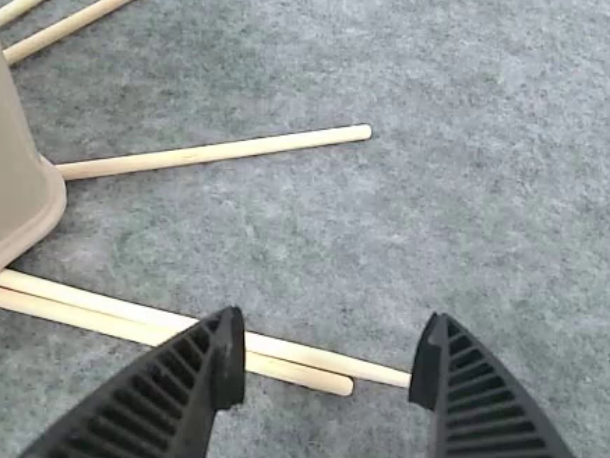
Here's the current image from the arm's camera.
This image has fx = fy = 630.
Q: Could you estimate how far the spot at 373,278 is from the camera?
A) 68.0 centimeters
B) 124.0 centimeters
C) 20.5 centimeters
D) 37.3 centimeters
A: C) 20.5 centimeters
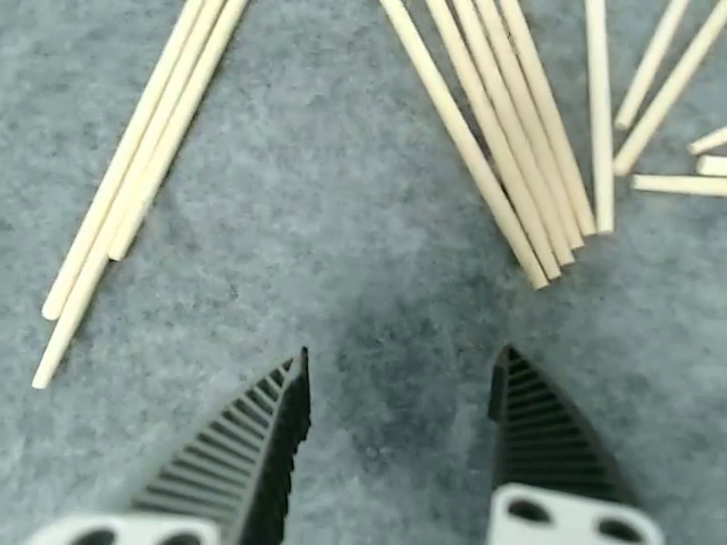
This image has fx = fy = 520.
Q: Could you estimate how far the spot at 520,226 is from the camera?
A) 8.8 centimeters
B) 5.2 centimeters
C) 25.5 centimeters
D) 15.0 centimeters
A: D) 15.0 centimeters
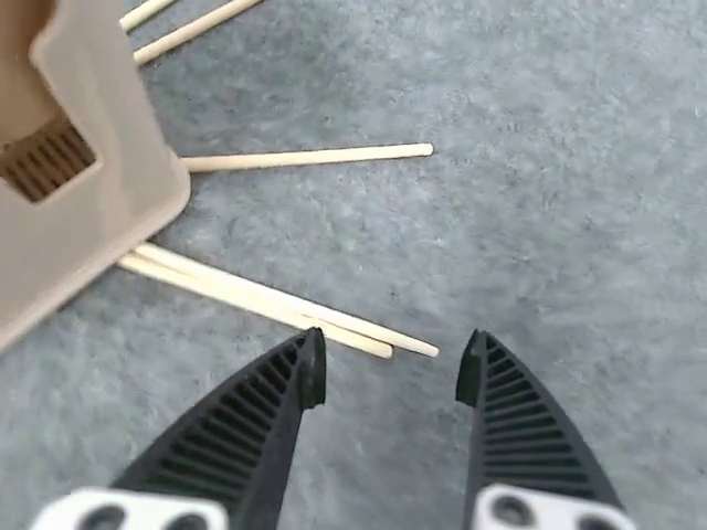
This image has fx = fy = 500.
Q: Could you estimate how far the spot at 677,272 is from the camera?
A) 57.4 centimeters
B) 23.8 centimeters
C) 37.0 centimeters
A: B) 23.8 centimeters
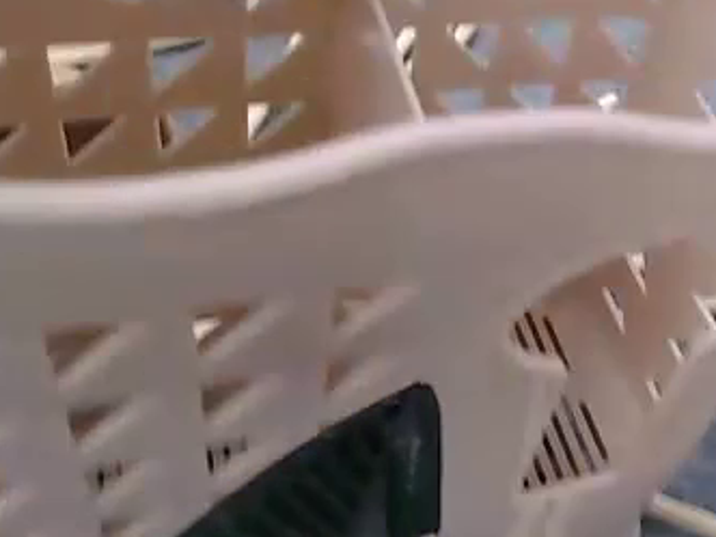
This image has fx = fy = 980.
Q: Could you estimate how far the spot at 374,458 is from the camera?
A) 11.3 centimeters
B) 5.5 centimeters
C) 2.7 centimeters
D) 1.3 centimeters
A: A) 11.3 centimeters
